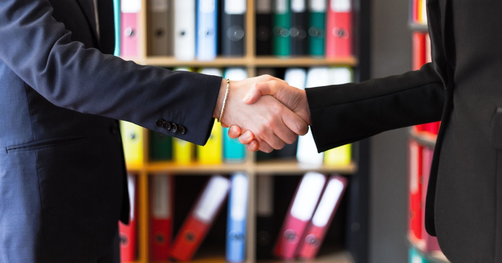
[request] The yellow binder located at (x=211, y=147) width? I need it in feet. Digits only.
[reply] 0.3
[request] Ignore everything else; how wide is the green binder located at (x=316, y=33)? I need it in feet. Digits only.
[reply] 0.2
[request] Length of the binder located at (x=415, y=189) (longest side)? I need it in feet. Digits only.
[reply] 1.0
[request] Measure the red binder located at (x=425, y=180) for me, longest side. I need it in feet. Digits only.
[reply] 1.0
